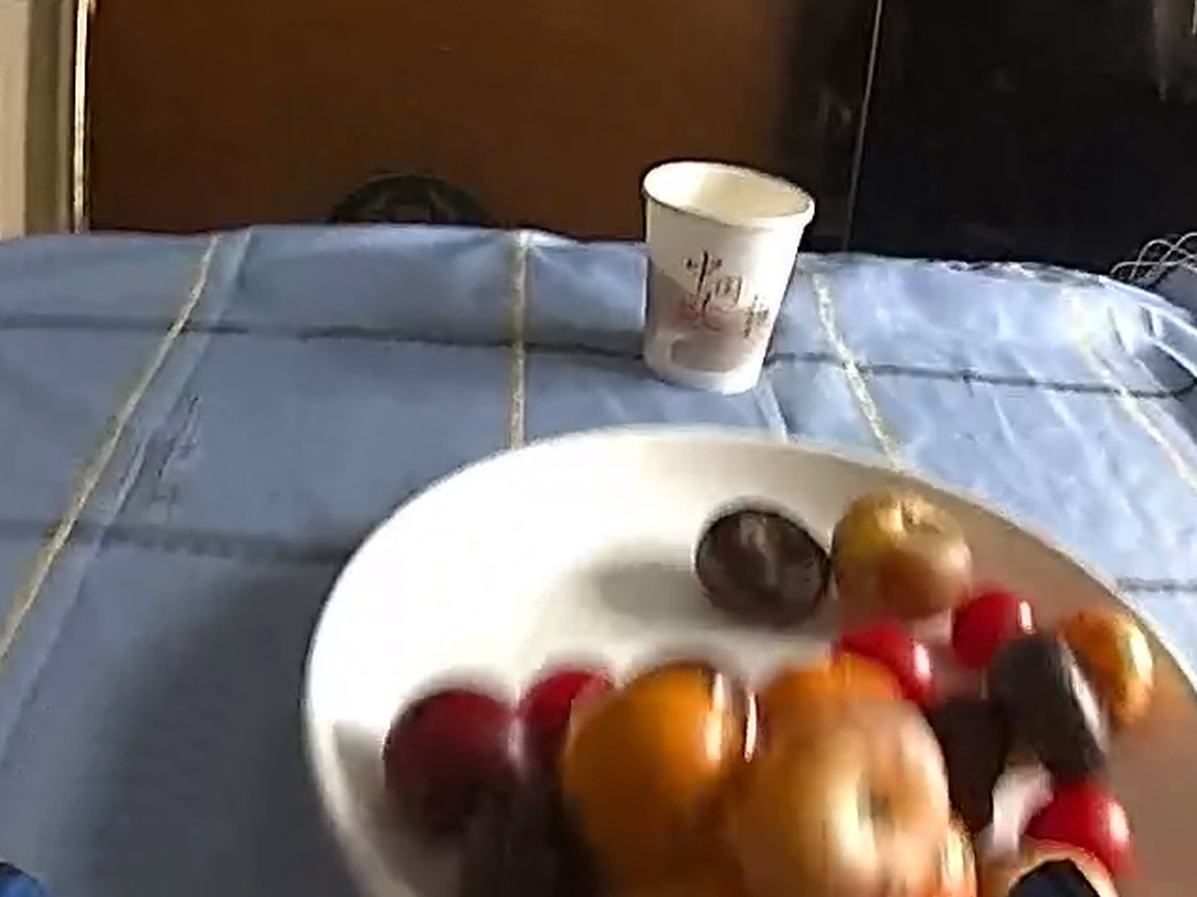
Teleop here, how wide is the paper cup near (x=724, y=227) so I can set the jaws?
Approx. 5.9 centimetres.
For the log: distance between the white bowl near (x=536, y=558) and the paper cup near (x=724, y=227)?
Approx. 17.6 centimetres.
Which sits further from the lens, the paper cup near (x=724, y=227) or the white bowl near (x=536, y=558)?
The paper cup.
